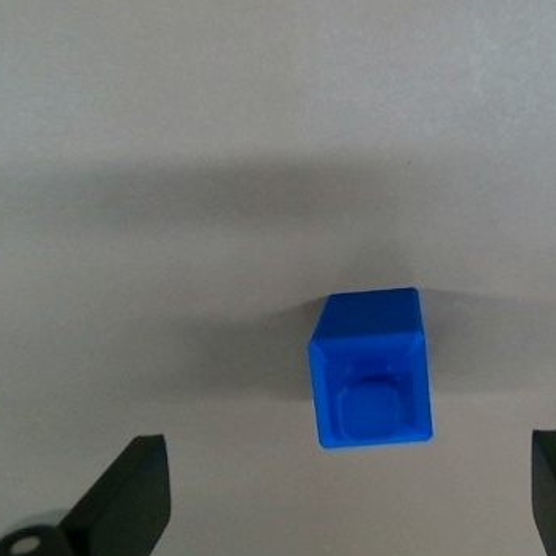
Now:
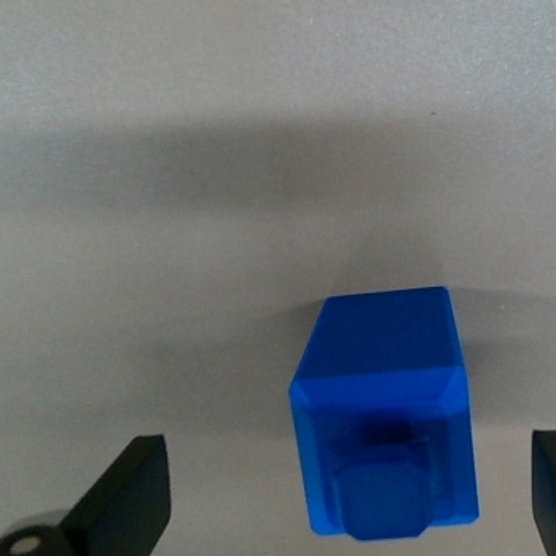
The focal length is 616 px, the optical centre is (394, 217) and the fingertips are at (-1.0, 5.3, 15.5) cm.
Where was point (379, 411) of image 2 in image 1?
[368, 359]
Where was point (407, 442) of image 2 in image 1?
[385, 378]
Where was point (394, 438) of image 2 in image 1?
[377, 378]
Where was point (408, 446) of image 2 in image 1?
[386, 379]
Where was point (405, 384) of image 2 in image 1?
[385, 343]
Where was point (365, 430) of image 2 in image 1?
[358, 372]
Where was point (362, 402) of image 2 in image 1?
[357, 353]
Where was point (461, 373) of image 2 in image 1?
[421, 336]
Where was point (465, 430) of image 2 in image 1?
[424, 381]
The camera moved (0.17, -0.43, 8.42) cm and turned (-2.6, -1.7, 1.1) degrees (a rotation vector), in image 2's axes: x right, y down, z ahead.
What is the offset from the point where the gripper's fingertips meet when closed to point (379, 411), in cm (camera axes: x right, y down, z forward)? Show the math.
In image 1: (368, 359)
Lens distortion: small
Corrected for the turn = (368, 359) rotated by (2.6, 1.7, -1.1) degrees = (389, 330)
Shift in y = 330 - 411 = -81 px
Pixels from centre = 330 - 217 = 113 px
Depth = (focal length × move down - pixels from centre × move ahead) / shift = (616 × (-0.43) - 113 × 8.42) / (-81) = (-264.88 - 951.46) / (-81) = -1216.34 / (-81) = 15.0 cm
Right of the camera = (x - centre x) × depth / focal length = (379 - 394) × 15.0 / 616 = -0.4 cm
Down from the camera = (y - centre y) × depth / focal length = (411 - 217) × 15.0 / 616 = 4.7 cm
From the fingertips = (right, down, depth) - fingertips = (-0.4, 4.7, 15.0) - (-1.0, 5.3, 15.5) = (0.6, -0.6, -0.5) cm
Between the fingers? yes
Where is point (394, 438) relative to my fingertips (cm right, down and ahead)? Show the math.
In image 1: (377, 378)
Lens distortion: small
Corrected for the turn = (377, 378) rotated by (2.6, 1.7, -1.1) degrees = (398, 349)
Shift in y = 349 - 438 = -89 px
Pixels from centre = 349 - 217 = 132 px
Depth = (focal length × move down - pixels from centre × move ahead) / shift = (616 × (-0.43) - 132 × 8.42) / (-89) = (-264.88 - 1111.44) / (-89) = -1376.32 / (-89) = 15.5 cm
Right of the camera = (x - centre x) × depth / focal length = (394 - 394) × 15.5 / 616 = 0.0 cm
Down from the camera = (y - centre y) × depth / focal length = (438 - 217) × 15.5 / 616 = 5.6 cm
From the fingertips = (right, down, depth) - fingertips = (0.0, 5.6, 15.5) - (-1.0, 5.3, 15.5) = (1.0, 0.3, 0.0) cm
Between the fingers? yes
